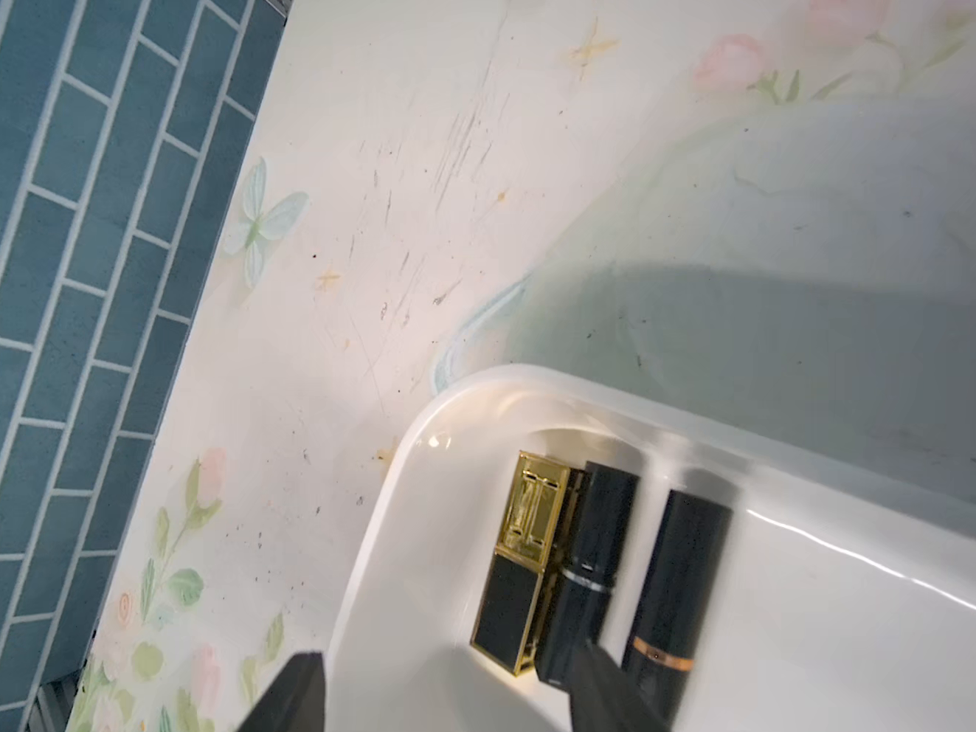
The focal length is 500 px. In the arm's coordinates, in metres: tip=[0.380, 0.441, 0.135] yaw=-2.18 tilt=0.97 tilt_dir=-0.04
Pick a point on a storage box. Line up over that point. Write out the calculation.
Storage box: pixel (831, 541)
Going straight down, the gripper lands at: (632, 618)
Gap right in the picture ~ 0.062 m
Gap up in the picture ~ 0.024 m
Picture right, in the arm's axes = (cos(yaw), sin(yaw)) = (cos(-2.18), sin(-2.18)) = (-0.572, -0.820)
Picture up, in the arm's axes = (-sin(yaw), cos(yaw)) = (0.820, -0.572)
Move = gap right * picture right + gap up * picture up = 0.062 * (-0.572, -0.820) + 0.024 * (0.820, -0.572) = (-0.016, -0.065) m
Target = tip + move = (0.380, 0.441) + (-0.016, -0.065) = (0.364, 0.376) m
Length of the move = sqrt((-0.016)**2 + (-0.065)**2) = 0.067 m
Lined up before the move (within 0.02 m)? 0.067 >= 0.02, so no
